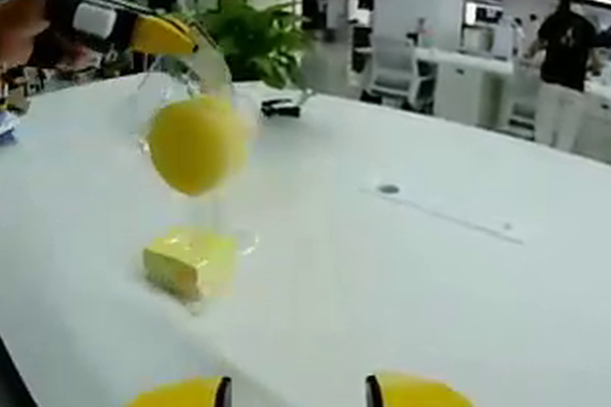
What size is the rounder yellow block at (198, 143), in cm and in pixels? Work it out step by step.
Actual span: about 6.6 cm
Endpoints: (178, 103), (218, 184)
Span in pixels = sqrt((218 - 178)^2 + (184 - 103)^2) = 90 px
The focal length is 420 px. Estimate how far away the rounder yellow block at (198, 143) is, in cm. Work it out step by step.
Depth = focal length * actual span / span in pixels = 420 * 6.6 / 90 = 30.8 cm
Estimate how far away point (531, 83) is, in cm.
272.4
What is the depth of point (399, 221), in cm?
59.9
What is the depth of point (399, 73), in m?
3.50
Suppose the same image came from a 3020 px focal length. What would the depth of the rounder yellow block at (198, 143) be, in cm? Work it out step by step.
Depth = focal length * actual span / span in pixels = 3020 * 6.6 / 90 = 221.5 cm
